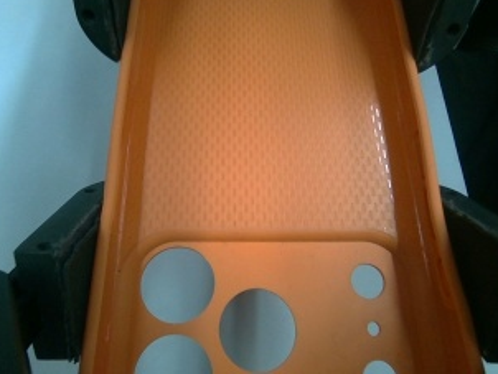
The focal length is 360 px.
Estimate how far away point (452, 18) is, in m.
0.08
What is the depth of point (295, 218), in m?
0.08
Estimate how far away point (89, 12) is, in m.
0.08
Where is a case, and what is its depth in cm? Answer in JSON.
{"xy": [263, 144], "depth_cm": 8.8}
